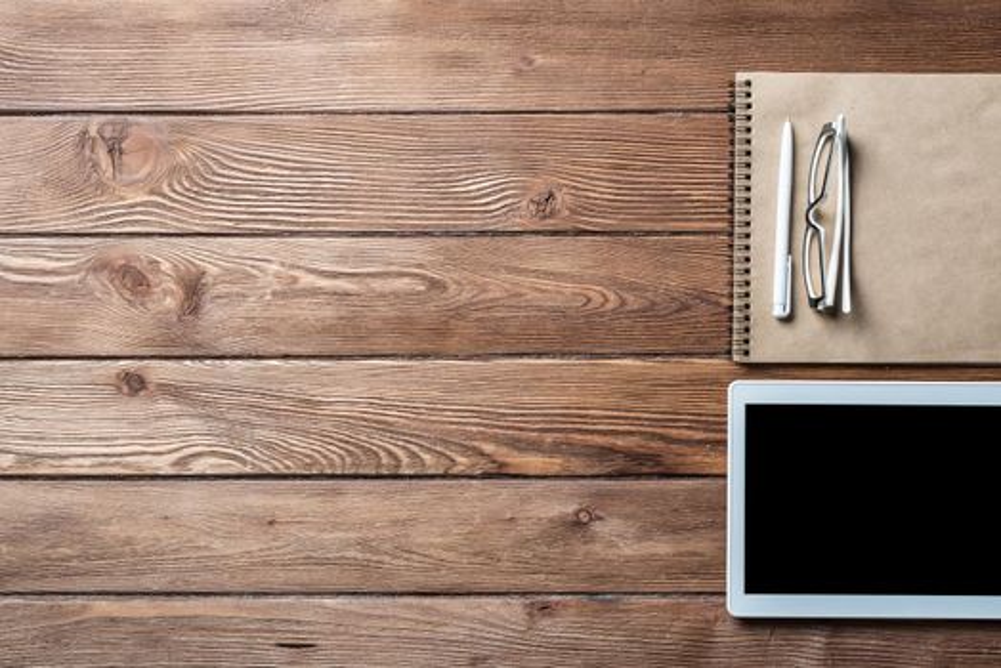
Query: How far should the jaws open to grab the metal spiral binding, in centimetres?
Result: 1.1
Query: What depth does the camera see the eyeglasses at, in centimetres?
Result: 110.8
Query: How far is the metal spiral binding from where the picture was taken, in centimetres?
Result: 112.0
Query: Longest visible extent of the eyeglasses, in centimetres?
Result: 13.4
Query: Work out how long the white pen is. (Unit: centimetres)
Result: 14.4
